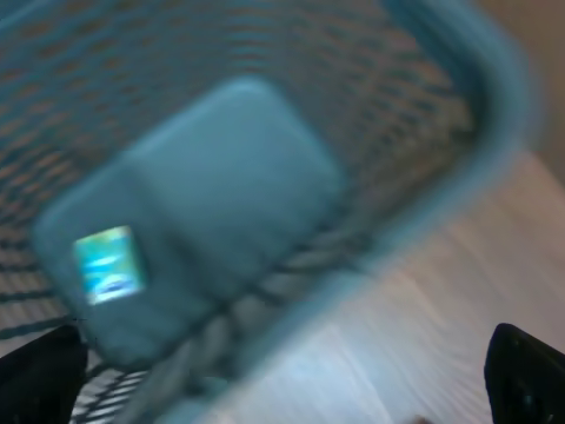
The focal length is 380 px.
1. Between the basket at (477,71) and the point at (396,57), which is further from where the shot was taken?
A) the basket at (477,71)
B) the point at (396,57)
B
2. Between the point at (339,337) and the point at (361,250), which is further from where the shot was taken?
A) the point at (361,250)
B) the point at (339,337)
B
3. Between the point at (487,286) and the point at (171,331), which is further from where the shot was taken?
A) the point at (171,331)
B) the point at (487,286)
B
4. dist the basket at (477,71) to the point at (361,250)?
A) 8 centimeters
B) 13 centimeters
B
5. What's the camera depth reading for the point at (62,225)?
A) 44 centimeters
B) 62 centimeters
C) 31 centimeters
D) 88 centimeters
A
